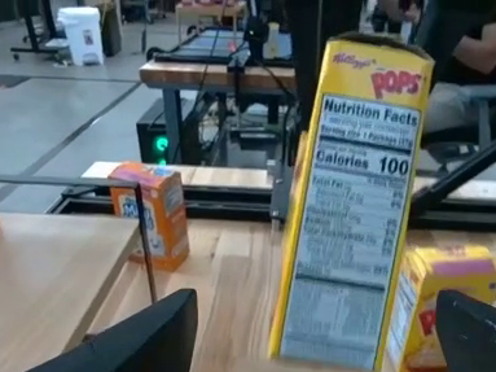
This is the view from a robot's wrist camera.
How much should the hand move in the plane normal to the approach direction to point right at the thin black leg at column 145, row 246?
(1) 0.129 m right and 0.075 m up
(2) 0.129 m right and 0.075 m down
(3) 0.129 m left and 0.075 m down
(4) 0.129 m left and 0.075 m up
3
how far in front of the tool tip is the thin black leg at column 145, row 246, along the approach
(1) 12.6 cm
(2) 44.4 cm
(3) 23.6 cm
3
